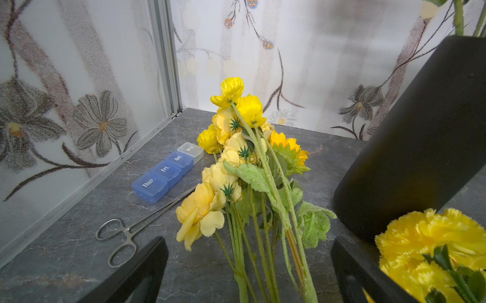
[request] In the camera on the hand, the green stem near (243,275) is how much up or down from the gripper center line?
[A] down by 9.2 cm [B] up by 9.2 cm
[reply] [A] down by 9.2 cm
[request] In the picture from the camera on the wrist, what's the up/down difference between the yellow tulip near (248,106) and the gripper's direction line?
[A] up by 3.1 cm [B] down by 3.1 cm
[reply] [A] up by 3.1 cm
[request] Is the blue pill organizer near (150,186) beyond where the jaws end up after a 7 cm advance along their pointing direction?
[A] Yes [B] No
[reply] [A] Yes
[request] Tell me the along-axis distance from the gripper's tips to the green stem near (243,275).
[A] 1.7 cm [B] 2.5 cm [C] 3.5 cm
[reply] [C] 3.5 cm
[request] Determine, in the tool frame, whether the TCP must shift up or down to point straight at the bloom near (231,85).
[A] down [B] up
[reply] [B] up
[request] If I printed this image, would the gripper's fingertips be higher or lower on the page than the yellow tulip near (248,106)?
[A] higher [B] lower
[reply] [B] lower
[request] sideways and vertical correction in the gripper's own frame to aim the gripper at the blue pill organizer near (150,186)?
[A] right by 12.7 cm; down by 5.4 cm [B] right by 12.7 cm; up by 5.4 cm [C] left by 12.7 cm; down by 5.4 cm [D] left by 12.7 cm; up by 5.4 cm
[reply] [C] left by 12.7 cm; down by 5.4 cm
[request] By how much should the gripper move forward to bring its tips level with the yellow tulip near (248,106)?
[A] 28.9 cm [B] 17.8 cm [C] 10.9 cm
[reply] [B] 17.8 cm
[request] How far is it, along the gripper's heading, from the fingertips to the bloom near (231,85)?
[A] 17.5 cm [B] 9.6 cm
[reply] [A] 17.5 cm
